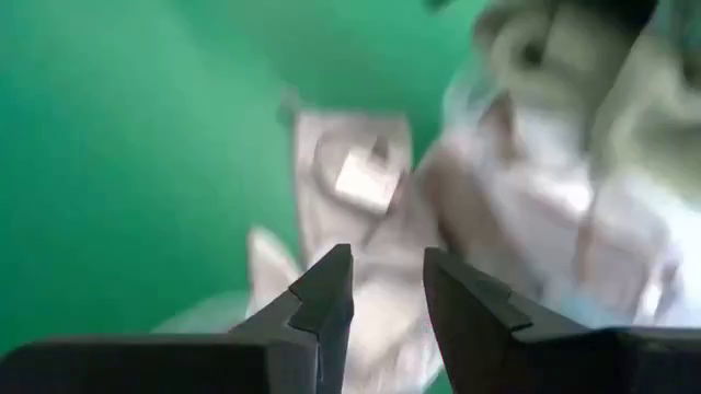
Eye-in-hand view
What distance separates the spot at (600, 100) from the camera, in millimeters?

183 millimeters.

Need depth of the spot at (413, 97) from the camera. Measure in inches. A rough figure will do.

14 inches.

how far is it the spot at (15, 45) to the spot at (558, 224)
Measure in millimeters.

461 millimeters.

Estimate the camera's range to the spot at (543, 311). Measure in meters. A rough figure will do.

0.07 meters.

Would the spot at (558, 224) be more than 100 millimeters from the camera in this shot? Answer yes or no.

Yes.

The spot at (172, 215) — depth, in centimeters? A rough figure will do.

30 centimeters.

